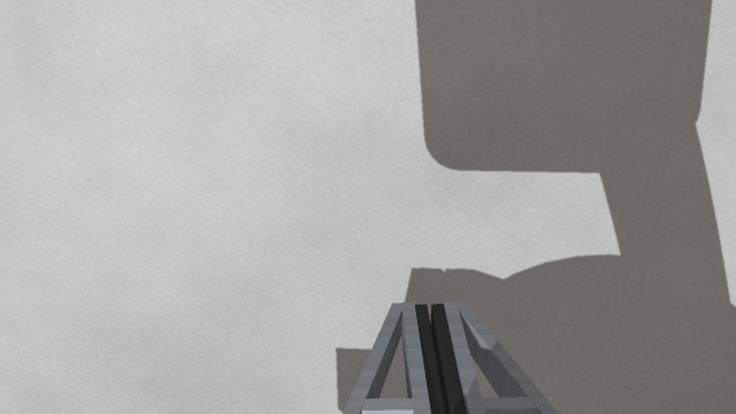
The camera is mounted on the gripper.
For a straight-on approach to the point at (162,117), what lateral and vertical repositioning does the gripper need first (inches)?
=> 1.7 in left; 1.0 in up
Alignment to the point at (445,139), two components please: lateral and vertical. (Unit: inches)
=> 0.1 in right; 0.9 in up
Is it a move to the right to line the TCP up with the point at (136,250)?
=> Nope
